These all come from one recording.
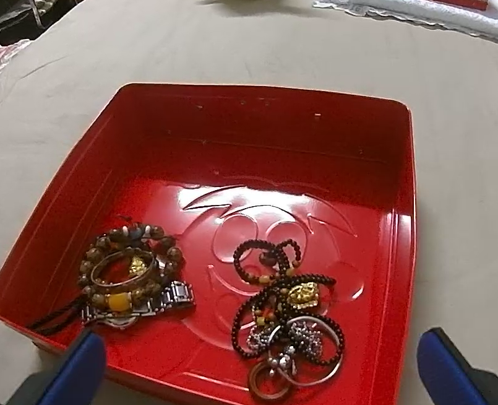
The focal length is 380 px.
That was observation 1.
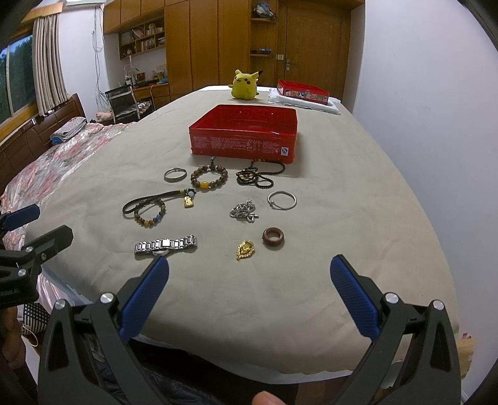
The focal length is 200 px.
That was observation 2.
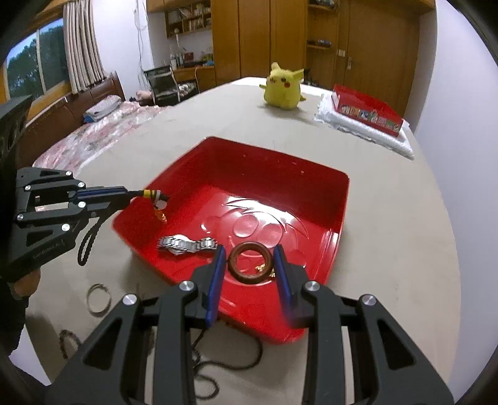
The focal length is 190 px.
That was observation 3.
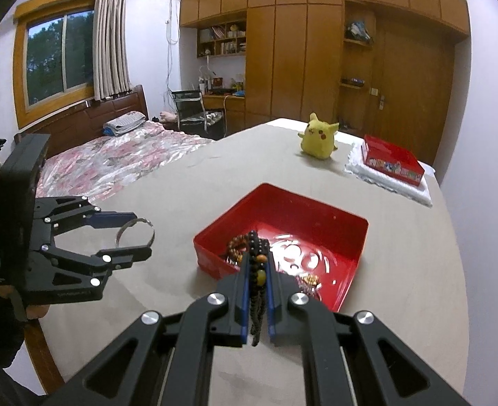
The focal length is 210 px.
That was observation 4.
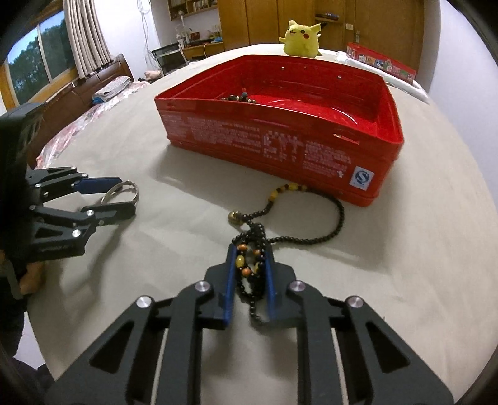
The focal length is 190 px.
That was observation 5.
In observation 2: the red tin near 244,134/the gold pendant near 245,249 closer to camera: the gold pendant
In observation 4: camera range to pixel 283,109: 216.2 cm
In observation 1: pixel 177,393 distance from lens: 16.8 cm
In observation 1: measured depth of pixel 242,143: 33.3 cm
